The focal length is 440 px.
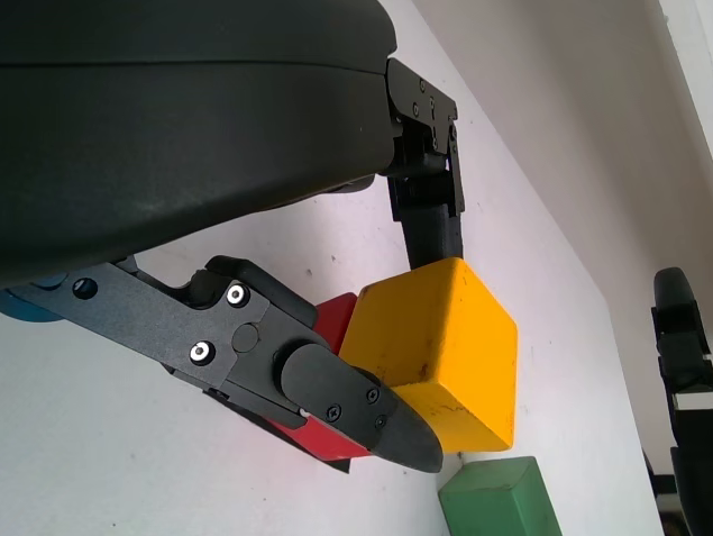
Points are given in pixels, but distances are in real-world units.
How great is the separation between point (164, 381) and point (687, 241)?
0.707 meters

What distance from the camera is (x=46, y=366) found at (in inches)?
4.87

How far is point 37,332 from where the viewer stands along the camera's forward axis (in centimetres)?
12.5

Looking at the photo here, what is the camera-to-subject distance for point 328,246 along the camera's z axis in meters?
0.241

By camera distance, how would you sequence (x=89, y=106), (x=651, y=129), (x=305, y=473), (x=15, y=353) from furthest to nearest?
(x=651, y=129)
(x=305, y=473)
(x=15, y=353)
(x=89, y=106)

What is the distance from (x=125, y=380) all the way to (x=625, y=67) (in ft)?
1.821

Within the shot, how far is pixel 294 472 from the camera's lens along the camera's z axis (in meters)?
0.182

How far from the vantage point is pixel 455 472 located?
27.6 centimetres

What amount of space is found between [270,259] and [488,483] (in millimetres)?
173

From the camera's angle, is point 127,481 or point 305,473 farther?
point 305,473

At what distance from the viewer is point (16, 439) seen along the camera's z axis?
114 mm

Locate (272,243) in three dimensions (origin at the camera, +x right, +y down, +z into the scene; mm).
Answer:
(-40, -12, 208)

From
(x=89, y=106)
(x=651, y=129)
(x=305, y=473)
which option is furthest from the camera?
(x=651, y=129)

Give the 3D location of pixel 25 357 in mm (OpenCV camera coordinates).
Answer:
(-92, 25, 121)

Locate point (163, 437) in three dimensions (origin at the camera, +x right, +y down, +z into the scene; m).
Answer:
(-0.063, 0.055, 0.143)

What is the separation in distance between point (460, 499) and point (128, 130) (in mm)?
258

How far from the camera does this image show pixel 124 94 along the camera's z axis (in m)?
0.049

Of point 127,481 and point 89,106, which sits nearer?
point 89,106

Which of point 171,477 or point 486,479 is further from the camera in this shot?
point 486,479

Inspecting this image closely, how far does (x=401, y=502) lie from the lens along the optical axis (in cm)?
23.0

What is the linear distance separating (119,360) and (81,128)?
0.373 ft

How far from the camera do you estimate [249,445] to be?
168mm

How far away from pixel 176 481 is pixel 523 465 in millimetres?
193
